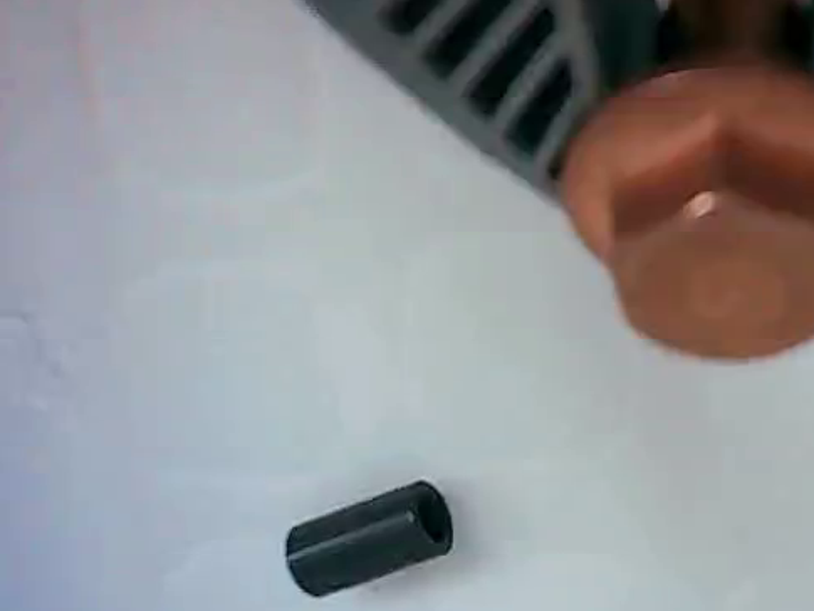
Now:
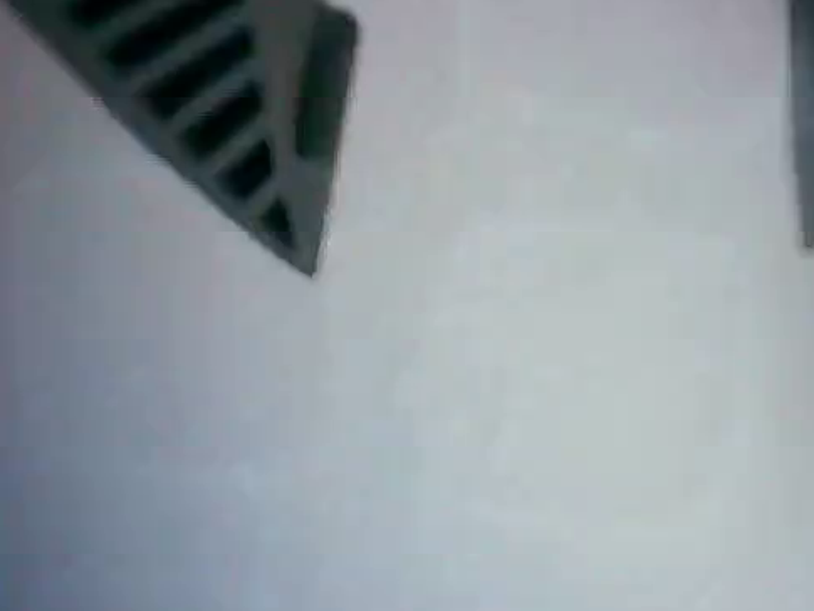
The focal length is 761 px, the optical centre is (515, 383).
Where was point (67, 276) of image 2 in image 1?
out of view
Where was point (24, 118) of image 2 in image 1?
out of view
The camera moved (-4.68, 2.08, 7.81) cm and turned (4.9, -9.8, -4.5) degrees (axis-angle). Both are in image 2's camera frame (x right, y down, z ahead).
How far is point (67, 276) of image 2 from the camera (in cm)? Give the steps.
Same point in image 1: out of view, so can't triangulate
Depth ≈ 25.7 cm
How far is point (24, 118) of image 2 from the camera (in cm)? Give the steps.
Same point in image 1: out of view, so can't triangulate
Depth ≈ 27.1 cm
